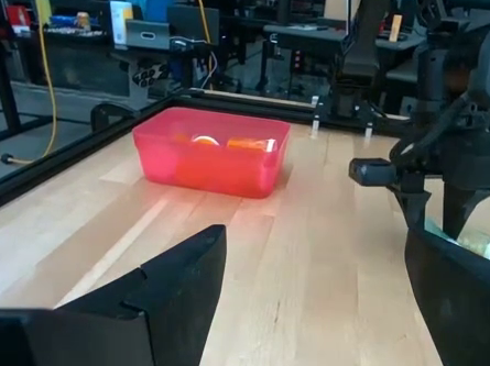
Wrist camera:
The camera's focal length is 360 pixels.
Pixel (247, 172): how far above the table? Pixel (247, 172) is 3.7 centimetres above the table.
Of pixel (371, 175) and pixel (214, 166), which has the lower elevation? The one that's lower is pixel (214, 166).
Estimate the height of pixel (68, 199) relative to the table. Measured up from the table, pixel (68, 199) is at 0.0 centimetres.
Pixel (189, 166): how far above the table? Relative to the table, the height of pixel (189, 166) is 3.1 centimetres.
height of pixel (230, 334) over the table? Pixel (230, 334) is 0.0 centimetres above the table.
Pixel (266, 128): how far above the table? Relative to the table, the height of pixel (266, 128) is 5.0 centimetres.
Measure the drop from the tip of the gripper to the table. To bring its tips level with the table, the hand must descend 16.3 centimetres.
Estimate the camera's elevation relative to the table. The lens's height over the table is 23.0 centimetres.
